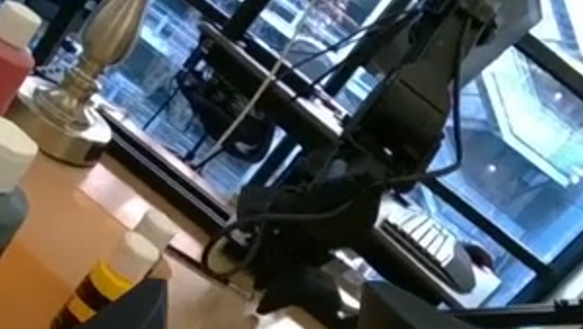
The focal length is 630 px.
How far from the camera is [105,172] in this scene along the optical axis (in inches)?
28.74

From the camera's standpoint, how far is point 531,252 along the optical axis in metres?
3.721

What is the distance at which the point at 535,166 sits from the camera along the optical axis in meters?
3.659

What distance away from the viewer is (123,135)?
2.699ft

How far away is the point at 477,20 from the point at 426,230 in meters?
0.713

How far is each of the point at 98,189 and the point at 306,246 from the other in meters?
0.235

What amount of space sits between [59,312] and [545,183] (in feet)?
11.706

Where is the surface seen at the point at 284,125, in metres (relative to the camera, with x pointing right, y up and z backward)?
(-0.019, 0.076, -1.268)

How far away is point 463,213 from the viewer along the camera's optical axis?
3.739 m

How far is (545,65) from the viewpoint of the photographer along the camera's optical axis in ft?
11.763

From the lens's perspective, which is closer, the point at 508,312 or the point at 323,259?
the point at 323,259

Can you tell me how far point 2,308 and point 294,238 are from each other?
32.4 centimetres

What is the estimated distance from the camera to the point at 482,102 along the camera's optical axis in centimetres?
364.8

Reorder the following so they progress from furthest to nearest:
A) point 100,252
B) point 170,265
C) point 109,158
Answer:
point 109,158 → point 170,265 → point 100,252

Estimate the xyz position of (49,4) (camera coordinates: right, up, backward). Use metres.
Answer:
(-0.896, 0.590, -2.254)

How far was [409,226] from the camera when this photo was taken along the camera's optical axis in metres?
1.278

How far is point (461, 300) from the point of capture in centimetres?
113.5

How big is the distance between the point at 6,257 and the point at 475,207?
3485 millimetres

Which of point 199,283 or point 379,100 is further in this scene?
point 199,283

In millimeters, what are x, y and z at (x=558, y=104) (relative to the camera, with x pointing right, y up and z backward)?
(1405, 315, -3600)

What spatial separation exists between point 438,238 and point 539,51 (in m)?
2.556

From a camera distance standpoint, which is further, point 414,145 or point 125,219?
point 125,219

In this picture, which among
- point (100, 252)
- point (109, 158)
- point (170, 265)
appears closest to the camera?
point (100, 252)
